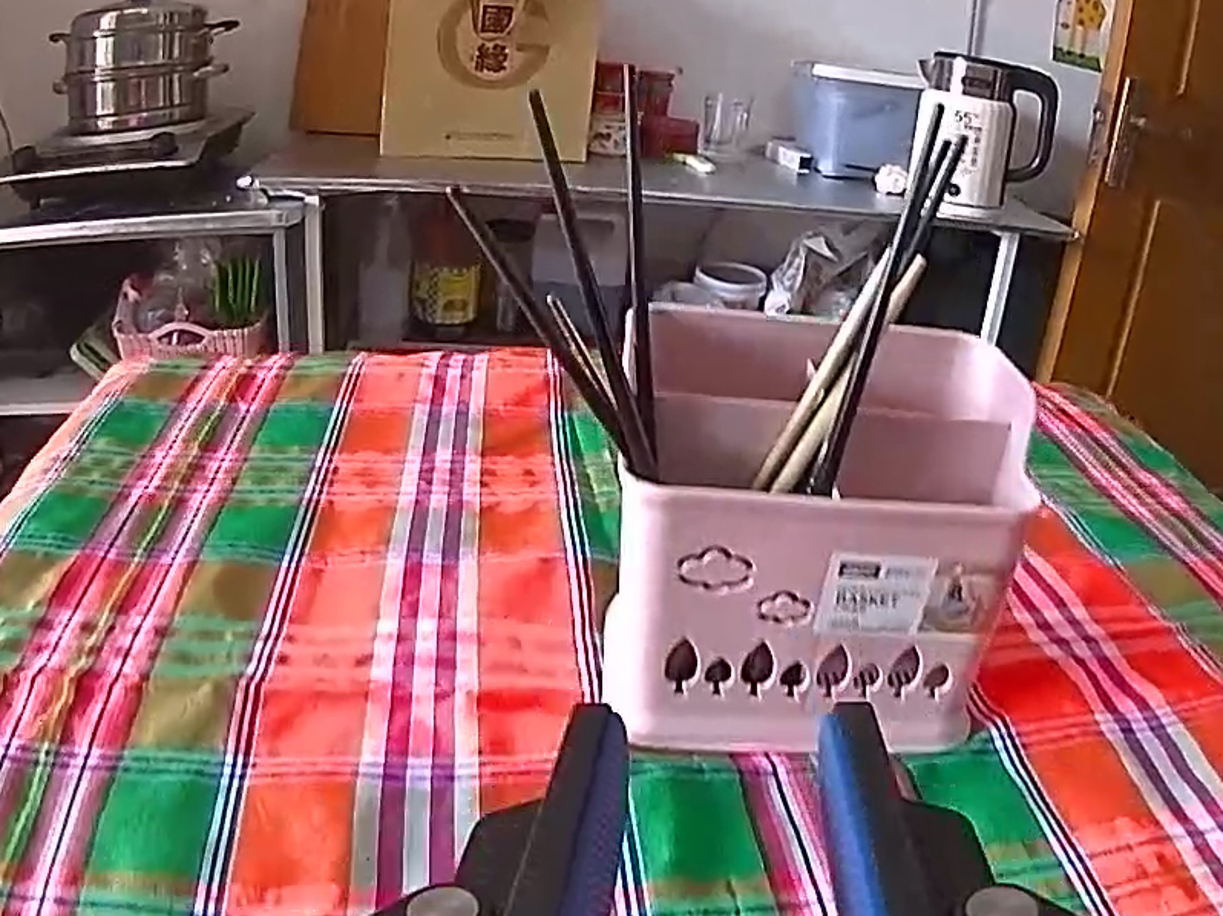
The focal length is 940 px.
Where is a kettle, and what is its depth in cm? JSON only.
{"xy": [967, 95], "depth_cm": 124.2}
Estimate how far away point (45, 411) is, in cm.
108.8
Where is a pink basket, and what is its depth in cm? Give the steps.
Pixel: (754, 615)
Edge pixels: (623, 523), (1018, 557)
Size in pixels = √((1018 − 623)² + (557 − 523)²) = 396 px
Physical size ≈ 13.8 cm
Depth = focal length × physical size ÷ size in pixels = 940 × 13.8 ÷ 396 = 32.8 cm
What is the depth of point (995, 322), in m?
1.40
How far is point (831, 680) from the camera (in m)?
0.34
